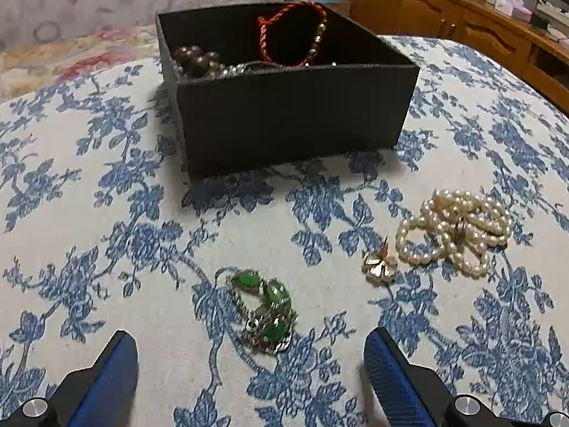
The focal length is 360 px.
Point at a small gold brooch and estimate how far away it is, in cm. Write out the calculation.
Position in the image: (379, 266)
Edges: (372, 251), (390, 284)
Size in pixels = sqrt((390 - 372)**2 + (284 - 251)**2) = 38 px
True size ~ 1.6 cm
Depth = focal length * true size / size in pixels = 360 * 1.6 / 38 = 15.2 cm
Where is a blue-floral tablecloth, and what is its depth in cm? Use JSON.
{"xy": [49, 252], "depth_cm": 15.1}
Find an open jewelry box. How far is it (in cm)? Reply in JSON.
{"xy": [299, 117], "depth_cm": 16.7}
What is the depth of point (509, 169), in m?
0.201
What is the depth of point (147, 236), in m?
0.158
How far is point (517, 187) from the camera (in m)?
0.189
